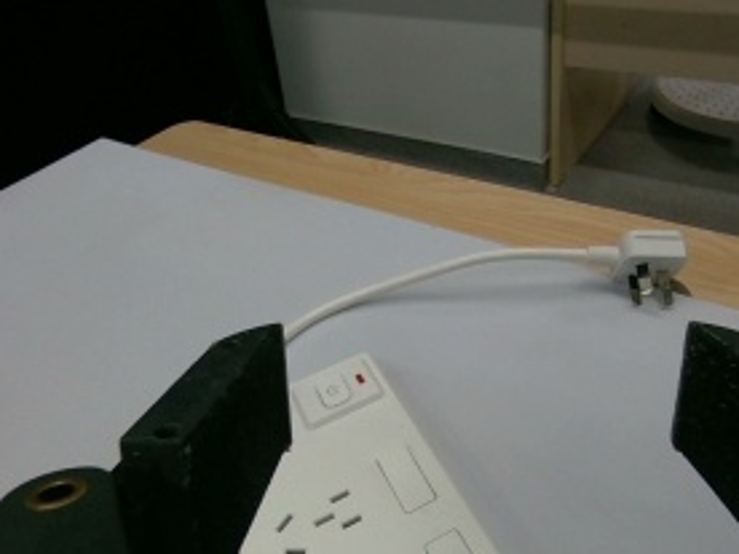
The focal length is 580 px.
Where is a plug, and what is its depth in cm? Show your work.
Pixel: (651, 247)
Edge pixels: (638, 304), (658, 232)
Apparent size = √((658 − 638)² + (304 − 232)²) = 75 px
Actual size ≈ 4.2 cm
Depth = focal length × actual size / apparent size = 580 × 4.2 / 75 = 32.5 cm
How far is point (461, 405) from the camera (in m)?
0.289
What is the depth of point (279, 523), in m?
0.226
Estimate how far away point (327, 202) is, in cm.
44.8
